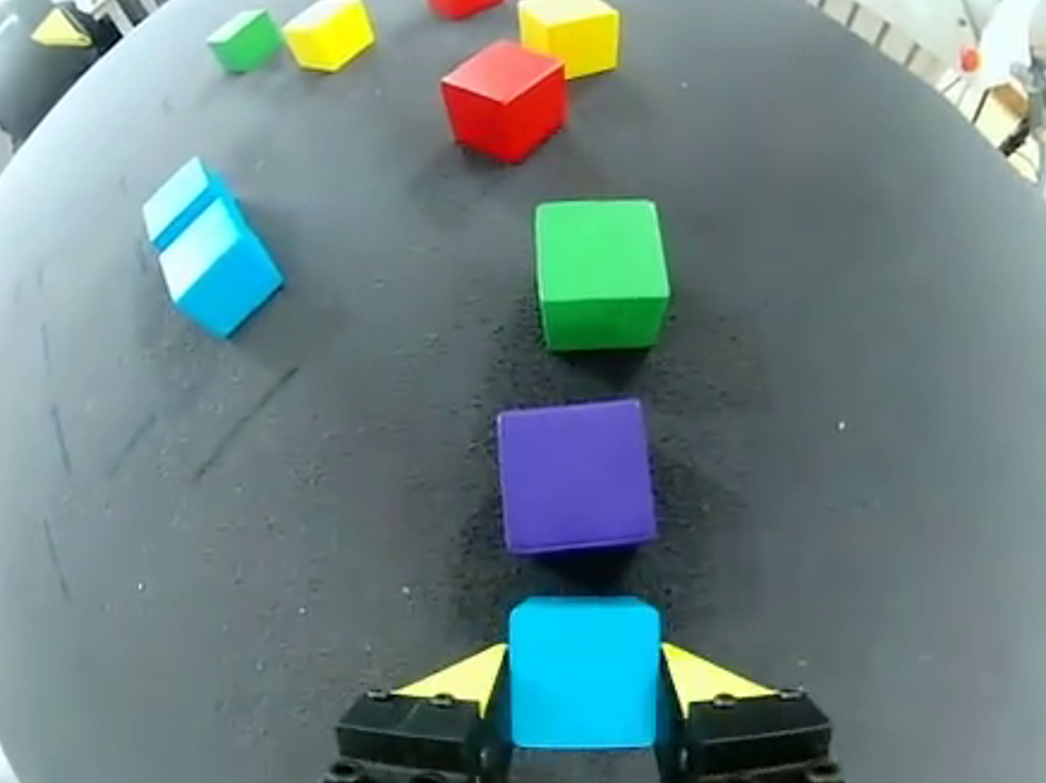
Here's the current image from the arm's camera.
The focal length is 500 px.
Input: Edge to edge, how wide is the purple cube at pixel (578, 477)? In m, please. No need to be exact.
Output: 0.03 metres
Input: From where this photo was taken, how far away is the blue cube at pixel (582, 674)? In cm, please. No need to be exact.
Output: 10 centimetres
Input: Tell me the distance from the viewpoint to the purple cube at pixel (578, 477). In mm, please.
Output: 101 millimetres
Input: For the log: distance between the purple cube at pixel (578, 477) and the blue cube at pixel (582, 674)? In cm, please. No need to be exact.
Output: 4 centimetres
